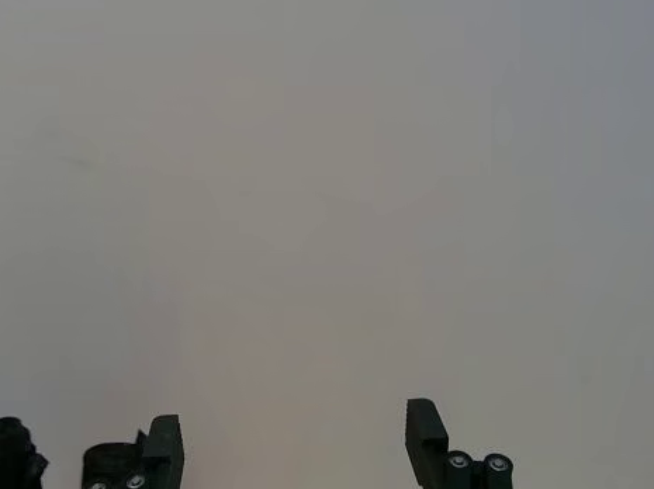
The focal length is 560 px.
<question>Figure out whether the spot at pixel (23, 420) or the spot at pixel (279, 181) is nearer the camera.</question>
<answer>The spot at pixel (279, 181)</answer>
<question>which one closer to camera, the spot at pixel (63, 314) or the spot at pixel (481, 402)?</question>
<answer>The spot at pixel (481, 402)</answer>
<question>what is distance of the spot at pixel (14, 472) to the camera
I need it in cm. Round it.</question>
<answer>38 cm</answer>
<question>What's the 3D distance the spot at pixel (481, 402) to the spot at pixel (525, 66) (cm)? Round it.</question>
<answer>25 cm</answer>
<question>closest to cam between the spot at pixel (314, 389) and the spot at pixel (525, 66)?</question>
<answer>The spot at pixel (525, 66)</answer>
